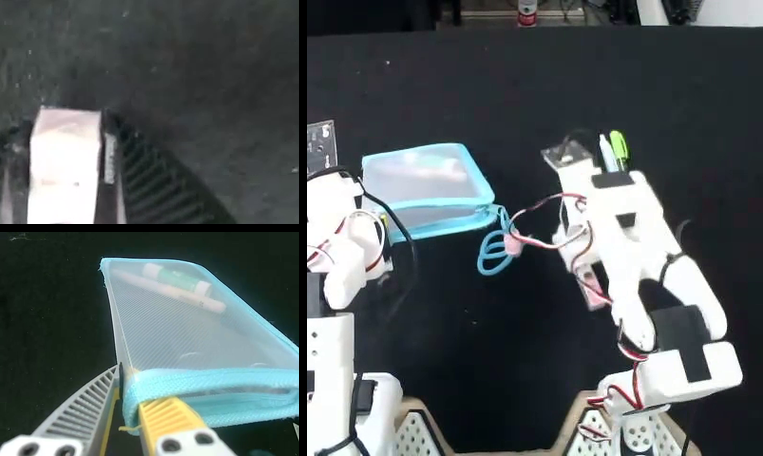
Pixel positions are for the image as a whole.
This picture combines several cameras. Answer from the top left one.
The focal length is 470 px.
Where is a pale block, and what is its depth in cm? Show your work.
Location: (63, 221)
Endpoints: (27, 215), (94, 219)
Span in pixels = √((94 − 27)² + (219 − 215)²) = 67 px
True span ≈ 1.8 cm
Distance from the camera = focal length × true span / span in pixels = 470 × 1.8 / 67 = 12.6 cm
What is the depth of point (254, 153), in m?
0.142
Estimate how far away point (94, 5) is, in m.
0.124
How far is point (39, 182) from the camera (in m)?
0.124
